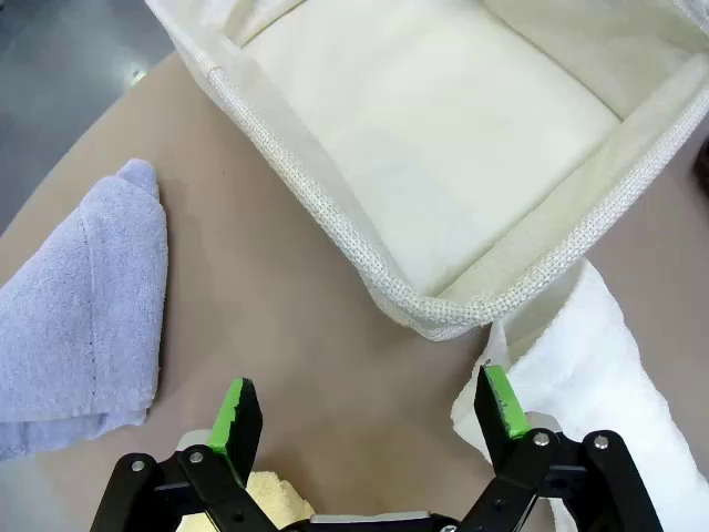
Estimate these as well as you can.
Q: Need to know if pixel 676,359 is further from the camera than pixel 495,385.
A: yep
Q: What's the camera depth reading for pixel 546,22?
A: ~21.5 centimeters
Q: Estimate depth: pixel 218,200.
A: ~27.2 centimeters
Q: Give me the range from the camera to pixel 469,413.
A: ~18.4 centimeters
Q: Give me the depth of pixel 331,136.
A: ~25.9 centimeters
